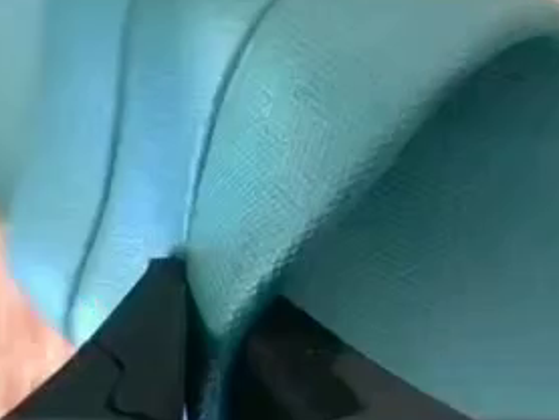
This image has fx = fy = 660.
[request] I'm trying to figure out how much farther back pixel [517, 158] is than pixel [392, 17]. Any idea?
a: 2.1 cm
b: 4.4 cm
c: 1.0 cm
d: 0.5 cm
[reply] b
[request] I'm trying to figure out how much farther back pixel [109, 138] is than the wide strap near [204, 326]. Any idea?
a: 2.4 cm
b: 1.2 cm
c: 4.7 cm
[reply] a
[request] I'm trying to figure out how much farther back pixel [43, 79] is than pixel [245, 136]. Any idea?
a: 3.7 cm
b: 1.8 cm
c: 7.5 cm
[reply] a
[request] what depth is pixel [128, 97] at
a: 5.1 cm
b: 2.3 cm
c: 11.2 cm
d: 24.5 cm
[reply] c
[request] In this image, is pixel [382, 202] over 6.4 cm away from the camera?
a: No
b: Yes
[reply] b
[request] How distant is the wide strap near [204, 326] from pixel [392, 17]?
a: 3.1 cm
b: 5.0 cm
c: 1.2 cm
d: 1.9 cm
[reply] b
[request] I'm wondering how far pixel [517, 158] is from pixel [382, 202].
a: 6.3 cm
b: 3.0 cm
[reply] b
